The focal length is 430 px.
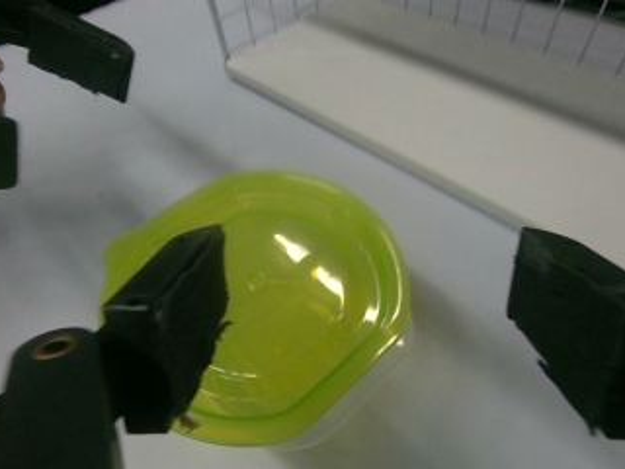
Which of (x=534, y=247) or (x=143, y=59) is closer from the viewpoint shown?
(x=534, y=247)

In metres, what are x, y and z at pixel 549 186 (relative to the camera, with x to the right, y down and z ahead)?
(0.128, -0.026, 0.224)

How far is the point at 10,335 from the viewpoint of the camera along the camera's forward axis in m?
0.22

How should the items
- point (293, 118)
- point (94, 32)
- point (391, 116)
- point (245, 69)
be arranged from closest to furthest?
point (94, 32)
point (391, 116)
point (293, 118)
point (245, 69)

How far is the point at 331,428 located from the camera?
173 mm

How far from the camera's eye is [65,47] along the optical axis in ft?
0.54

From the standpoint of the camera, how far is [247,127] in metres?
0.30

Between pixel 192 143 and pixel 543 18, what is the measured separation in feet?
0.98

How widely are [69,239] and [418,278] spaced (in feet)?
0.66

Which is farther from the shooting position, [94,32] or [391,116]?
[391,116]

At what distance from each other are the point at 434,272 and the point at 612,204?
0.10m

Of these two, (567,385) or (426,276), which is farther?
(426,276)

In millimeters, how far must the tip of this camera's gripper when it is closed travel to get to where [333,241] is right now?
46

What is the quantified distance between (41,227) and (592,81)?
0.36 meters

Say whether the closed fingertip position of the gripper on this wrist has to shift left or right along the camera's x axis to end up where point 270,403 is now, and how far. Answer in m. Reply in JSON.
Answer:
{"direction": "left", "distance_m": 0.025}

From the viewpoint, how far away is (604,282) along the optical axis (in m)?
0.07

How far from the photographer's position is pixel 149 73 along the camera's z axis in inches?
14.14

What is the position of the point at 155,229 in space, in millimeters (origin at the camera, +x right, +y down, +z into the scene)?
(-61, -2, 167)

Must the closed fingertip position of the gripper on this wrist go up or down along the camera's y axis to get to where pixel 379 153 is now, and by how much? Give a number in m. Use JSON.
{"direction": "up", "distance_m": 0.059}

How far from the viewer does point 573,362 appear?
7.7cm

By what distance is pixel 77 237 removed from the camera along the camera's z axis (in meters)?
0.25

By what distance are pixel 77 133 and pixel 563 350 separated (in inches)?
13.29

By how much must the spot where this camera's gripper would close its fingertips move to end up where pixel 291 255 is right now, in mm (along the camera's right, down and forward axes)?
(-20, -1, 50)

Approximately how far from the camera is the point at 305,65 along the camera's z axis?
32.3 cm

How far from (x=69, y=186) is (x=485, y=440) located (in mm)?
280

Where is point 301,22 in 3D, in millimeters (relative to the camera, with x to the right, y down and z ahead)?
(-9, -182, 363)

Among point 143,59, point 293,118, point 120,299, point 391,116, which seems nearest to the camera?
point 120,299
